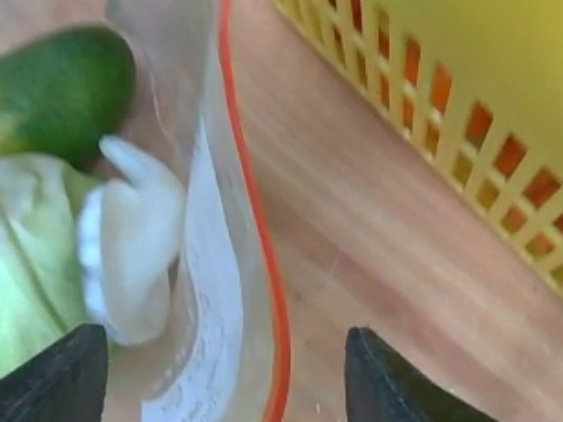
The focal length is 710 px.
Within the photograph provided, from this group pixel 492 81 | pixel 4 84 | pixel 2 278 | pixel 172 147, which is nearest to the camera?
pixel 492 81

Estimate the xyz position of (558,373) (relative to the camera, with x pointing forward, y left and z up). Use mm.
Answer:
(310, -121, -71)

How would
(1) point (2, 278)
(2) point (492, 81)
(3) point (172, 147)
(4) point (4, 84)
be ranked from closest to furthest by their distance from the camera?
(2) point (492, 81), (1) point (2, 278), (4) point (4, 84), (3) point (172, 147)

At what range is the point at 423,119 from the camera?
28.7 centimetres

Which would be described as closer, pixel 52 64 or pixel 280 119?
pixel 52 64

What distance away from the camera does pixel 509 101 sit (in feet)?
0.694

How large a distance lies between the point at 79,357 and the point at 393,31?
169 millimetres

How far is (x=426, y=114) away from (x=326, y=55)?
0.080 meters

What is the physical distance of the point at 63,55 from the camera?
30.4 centimetres

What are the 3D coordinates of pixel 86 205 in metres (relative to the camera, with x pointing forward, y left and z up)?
(0.252, 0.070, 0.002)

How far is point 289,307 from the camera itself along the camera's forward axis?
0.324 metres

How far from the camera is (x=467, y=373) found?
0.312m

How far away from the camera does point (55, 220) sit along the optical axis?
0.247m

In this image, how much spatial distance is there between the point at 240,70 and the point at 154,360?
0.149 m

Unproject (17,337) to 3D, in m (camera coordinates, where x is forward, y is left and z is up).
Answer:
(0.241, 0.092, -0.044)

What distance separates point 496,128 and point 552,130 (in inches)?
1.27

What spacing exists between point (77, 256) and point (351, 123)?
157 millimetres

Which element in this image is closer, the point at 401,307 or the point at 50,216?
the point at 50,216

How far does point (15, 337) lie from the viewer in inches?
9.47

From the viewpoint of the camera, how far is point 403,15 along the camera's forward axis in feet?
0.758

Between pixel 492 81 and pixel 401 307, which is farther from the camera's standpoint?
pixel 401 307

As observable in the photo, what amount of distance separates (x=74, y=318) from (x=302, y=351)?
111mm

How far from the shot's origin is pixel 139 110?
0.354 metres
